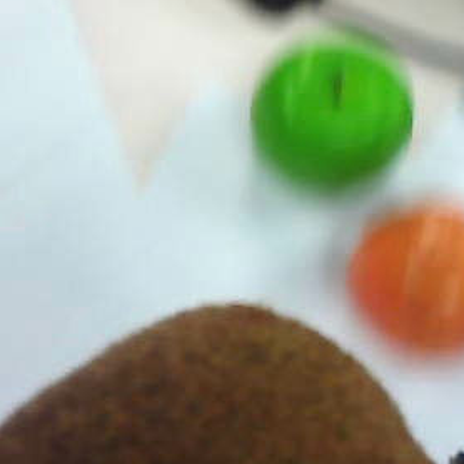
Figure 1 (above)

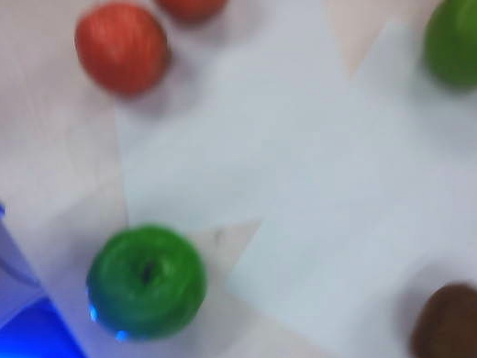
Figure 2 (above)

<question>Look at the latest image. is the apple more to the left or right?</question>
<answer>left</answer>
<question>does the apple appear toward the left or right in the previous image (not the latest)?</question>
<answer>right</answer>
